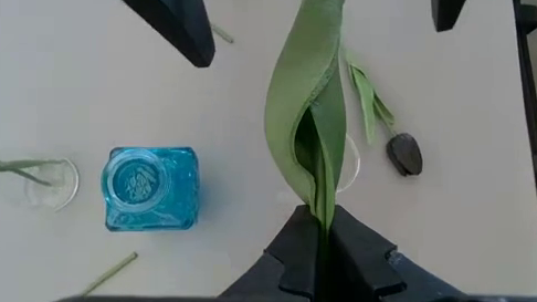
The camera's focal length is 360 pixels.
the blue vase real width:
3 inches.
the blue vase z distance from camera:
10 inches.
